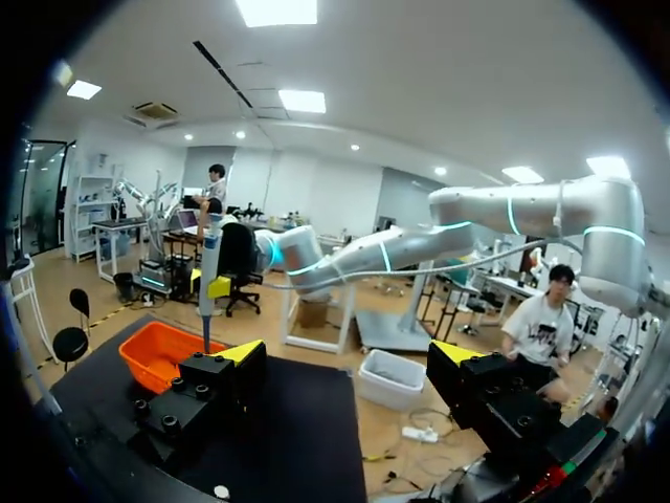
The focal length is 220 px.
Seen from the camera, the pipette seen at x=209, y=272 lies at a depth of 10 inches.
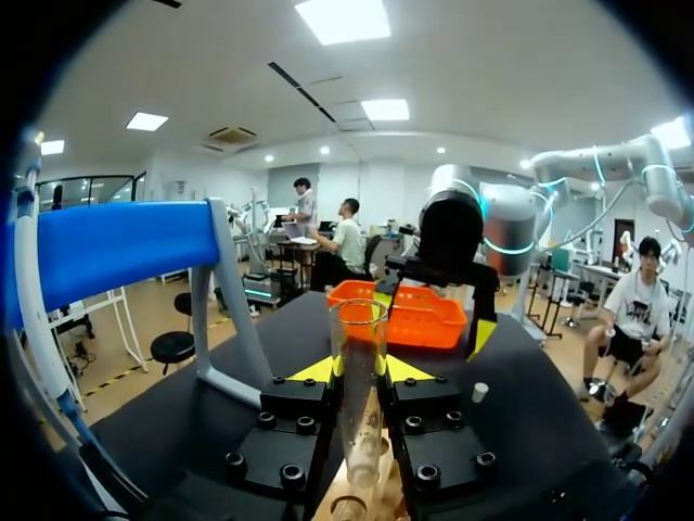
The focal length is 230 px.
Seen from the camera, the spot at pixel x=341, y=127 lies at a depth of 131 inches.
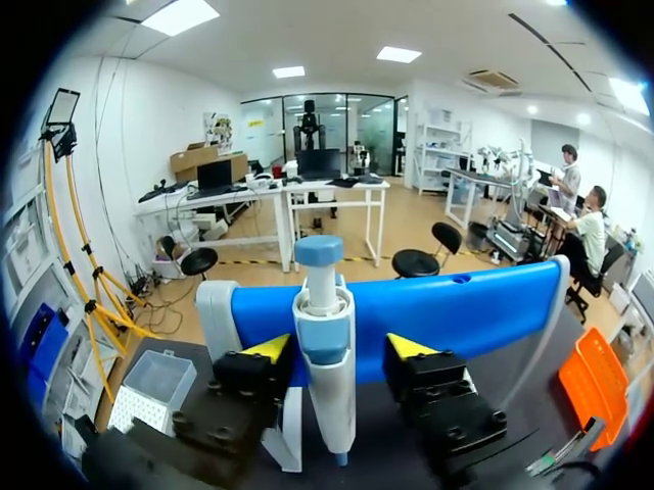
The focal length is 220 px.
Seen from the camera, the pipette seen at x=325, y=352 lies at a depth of 3 inches.
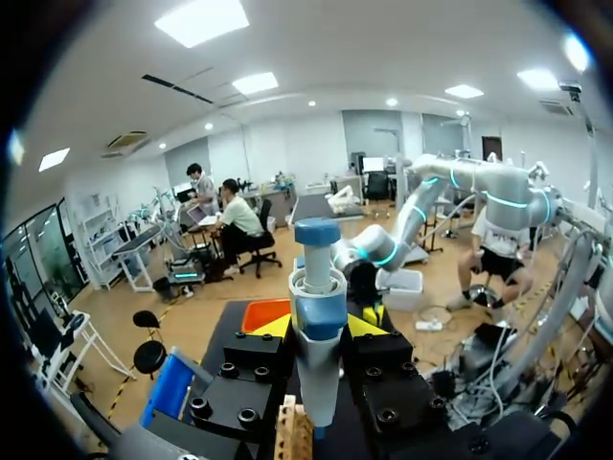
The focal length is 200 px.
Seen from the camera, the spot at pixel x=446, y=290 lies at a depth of 70 inches.
